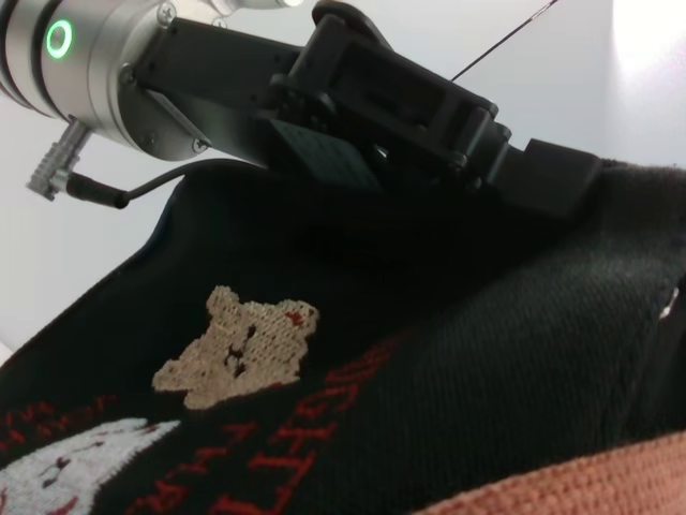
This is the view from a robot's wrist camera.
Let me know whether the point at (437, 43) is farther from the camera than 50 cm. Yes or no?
yes
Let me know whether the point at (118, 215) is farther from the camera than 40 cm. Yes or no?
yes
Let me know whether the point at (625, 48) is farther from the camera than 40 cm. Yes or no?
yes
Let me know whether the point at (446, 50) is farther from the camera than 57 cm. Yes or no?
yes
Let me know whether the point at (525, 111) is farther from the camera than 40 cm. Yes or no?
yes
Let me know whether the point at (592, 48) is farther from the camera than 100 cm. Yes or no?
no
